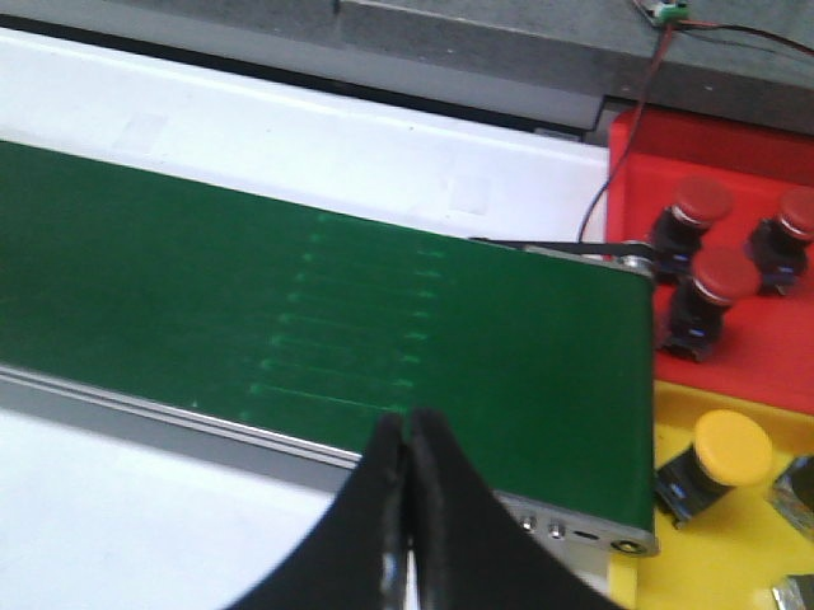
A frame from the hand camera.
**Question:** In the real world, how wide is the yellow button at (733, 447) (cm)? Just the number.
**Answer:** 3.5

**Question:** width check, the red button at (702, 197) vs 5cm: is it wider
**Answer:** no

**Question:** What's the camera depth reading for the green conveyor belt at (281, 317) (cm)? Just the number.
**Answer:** 34.4

